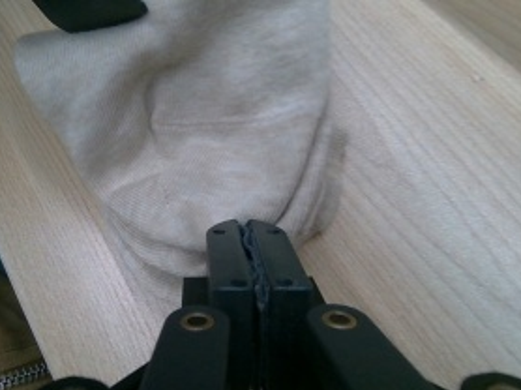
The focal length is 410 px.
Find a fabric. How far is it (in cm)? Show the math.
Pixel: (205, 120)
Endpoints: (85, 179), (328, 58)
Apparent size = √((328 − 85)² + (179 − 58)²) = 271 px
Physical size ≈ 8.3 cm
Depth = focal length × physical size ÷ apparent size = 410 × 8.3 ÷ 271 = 12.6 cm
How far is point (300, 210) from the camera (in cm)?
10.4
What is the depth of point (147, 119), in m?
0.124
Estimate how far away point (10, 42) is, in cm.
17.3
